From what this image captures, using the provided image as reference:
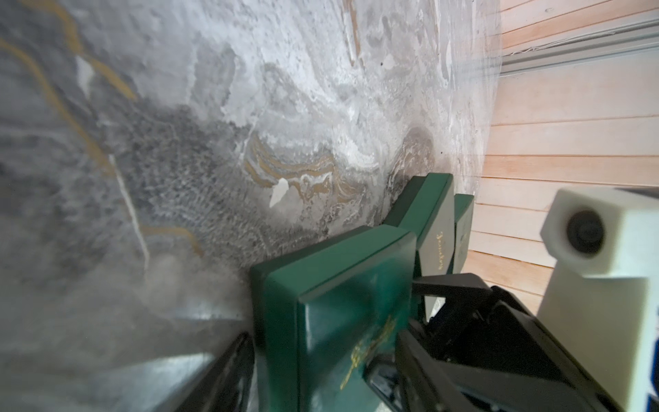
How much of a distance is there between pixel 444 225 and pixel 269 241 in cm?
14.8

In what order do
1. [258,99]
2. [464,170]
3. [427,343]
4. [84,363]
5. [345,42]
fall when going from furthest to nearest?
[464,170] → [427,343] → [345,42] → [258,99] → [84,363]

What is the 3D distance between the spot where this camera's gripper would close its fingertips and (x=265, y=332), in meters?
0.02

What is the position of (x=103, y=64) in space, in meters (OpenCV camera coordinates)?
(-0.051, -0.032, 0.053)

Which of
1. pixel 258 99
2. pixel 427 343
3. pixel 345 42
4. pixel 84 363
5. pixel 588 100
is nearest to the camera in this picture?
pixel 84 363

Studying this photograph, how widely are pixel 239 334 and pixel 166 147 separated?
0.07 m

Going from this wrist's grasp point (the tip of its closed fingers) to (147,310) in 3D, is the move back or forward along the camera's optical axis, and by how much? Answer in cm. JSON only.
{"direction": "back", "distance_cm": 2.8}

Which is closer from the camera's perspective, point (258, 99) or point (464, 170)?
point (258, 99)

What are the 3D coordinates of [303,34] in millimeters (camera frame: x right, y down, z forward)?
(-8, -68, 95)

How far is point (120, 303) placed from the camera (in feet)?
0.20

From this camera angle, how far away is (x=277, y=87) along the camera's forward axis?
3.51 inches

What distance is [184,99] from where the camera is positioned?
0.218 feet

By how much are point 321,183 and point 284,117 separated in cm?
3.5

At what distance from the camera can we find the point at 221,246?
0.268 feet

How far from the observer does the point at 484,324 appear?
0.470 ft

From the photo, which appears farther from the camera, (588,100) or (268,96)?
(588,100)

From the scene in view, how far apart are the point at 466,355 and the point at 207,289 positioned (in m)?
0.16

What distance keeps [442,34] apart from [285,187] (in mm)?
226

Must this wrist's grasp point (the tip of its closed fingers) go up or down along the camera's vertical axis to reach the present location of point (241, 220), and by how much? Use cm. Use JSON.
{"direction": "up", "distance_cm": 4.7}

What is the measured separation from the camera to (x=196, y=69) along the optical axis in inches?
2.67

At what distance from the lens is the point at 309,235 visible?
0.12 metres

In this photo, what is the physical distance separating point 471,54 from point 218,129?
36.8 centimetres

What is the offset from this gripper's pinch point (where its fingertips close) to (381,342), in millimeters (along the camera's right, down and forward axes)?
(29, 11, 21)

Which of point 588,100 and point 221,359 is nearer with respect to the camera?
point 221,359

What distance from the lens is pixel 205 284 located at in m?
0.08

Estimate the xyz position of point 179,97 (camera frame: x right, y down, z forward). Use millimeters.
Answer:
(-41, -30, 65)

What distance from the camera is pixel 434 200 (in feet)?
0.58
